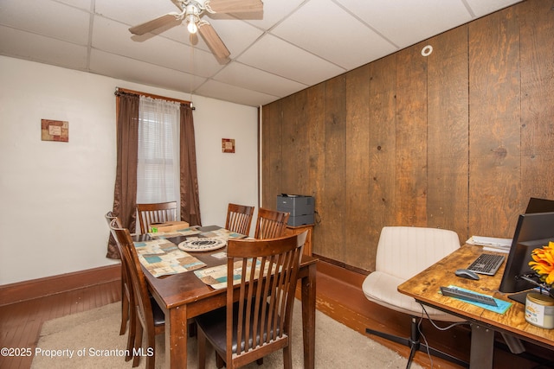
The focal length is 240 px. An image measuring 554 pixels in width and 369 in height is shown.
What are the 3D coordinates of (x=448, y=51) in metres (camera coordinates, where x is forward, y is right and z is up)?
(2.18, 1.55, 1.20)

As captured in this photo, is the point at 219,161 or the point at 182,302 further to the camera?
the point at 219,161

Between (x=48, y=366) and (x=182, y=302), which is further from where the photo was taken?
(x=48, y=366)

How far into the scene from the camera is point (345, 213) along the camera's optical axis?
304cm

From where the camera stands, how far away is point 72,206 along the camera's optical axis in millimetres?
2844

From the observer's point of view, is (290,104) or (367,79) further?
(290,104)

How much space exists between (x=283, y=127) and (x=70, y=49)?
2.69 m

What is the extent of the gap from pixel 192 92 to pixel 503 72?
3.57 metres

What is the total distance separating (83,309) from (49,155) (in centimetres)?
173

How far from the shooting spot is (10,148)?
8.31 ft

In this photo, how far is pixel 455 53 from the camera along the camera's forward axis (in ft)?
7.00

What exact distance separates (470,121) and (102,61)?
3.72m

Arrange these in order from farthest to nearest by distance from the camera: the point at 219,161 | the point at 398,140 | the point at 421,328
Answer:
1. the point at 219,161
2. the point at 398,140
3. the point at 421,328

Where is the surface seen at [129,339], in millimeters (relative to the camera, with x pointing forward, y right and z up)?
(1675, -1024, -1076)

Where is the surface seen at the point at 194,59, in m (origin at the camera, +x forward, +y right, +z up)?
(2.66, -0.91, 1.38)

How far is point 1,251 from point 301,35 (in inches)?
147

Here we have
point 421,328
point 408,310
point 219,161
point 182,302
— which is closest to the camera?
point 182,302

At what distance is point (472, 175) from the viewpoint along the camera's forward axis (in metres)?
2.07

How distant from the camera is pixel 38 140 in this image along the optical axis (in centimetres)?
266

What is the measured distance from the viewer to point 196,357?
1742 mm

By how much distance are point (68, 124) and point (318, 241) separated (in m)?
3.40

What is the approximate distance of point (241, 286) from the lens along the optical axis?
3.62 ft

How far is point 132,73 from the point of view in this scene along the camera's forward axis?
2949mm
